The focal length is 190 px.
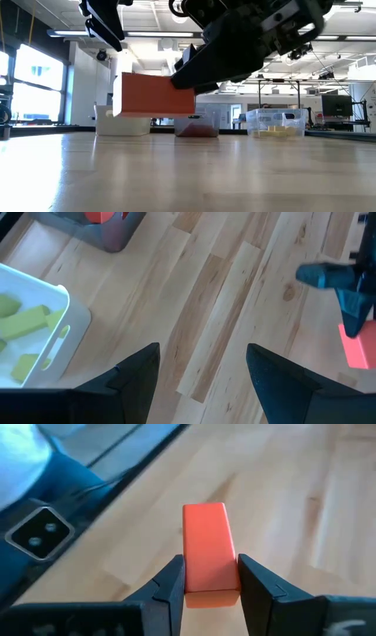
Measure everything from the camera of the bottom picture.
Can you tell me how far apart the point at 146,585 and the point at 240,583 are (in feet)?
0.150

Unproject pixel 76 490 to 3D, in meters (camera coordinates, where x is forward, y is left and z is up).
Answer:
(0.213, 0.131, 0.044)

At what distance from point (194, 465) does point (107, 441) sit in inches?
87.44

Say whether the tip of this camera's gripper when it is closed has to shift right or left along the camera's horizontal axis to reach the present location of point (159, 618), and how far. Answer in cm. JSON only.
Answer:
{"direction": "left", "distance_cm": 2.0}

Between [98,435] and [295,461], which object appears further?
[98,435]

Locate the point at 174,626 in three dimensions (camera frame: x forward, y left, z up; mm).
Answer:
(83, 7, -42)

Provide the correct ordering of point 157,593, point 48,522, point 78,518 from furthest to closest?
point 78,518
point 48,522
point 157,593

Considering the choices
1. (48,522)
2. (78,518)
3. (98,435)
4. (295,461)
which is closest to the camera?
(48,522)

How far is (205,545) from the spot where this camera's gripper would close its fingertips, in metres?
0.010

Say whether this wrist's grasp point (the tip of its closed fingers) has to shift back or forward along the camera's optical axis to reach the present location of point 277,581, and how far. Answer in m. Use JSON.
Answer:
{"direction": "back", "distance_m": 0.036}

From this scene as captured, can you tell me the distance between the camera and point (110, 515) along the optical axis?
230mm

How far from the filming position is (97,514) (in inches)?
9.24

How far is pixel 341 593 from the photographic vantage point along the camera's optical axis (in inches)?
5.92

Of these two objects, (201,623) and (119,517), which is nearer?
(201,623)

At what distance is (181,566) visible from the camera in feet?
0.297

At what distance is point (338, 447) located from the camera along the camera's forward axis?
253 millimetres

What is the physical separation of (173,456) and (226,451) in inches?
3.14

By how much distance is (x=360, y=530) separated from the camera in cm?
18.0

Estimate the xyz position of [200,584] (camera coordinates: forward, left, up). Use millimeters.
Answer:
(96, -5, -27)

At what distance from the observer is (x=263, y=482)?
232 millimetres

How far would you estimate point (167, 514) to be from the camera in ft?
0.725

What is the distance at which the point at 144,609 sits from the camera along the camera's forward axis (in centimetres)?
4.4

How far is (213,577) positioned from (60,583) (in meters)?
0.169

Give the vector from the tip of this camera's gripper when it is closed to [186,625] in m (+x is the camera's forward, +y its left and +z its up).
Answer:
(0.042, 0.015, -0.057)

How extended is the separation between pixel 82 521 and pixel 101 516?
2.2cm

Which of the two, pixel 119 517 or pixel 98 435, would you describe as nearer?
pixel 119 517

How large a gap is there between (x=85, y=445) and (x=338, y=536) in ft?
8.112
